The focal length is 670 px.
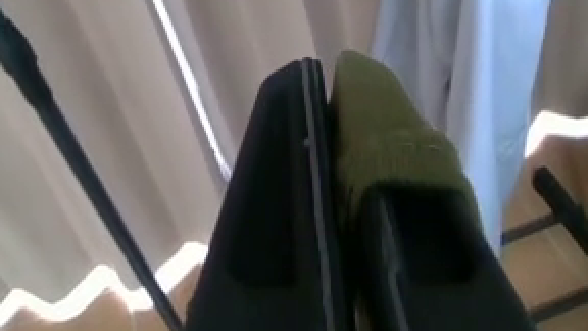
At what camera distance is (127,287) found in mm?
1355

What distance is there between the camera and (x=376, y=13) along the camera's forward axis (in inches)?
40.87

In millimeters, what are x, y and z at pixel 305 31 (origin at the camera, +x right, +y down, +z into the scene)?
(18, -208, 1020)

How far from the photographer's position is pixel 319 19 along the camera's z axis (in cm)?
101.1

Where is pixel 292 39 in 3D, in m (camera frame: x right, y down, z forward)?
(-0.001, -0.196, 1.024)

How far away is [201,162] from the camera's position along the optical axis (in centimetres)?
116.8

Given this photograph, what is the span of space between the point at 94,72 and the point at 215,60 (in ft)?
0.589

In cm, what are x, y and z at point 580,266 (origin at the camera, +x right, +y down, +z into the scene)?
(51.6, 17.9, 123.2)

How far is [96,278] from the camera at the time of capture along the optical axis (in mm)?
1324

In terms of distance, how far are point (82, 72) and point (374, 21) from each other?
454mm

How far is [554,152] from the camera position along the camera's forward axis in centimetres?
138.3

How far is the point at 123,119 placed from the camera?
3.455 feet

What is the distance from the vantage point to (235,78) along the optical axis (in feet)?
3.445

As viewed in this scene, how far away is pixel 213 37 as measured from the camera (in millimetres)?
980

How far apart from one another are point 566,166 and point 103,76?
3.022 feet
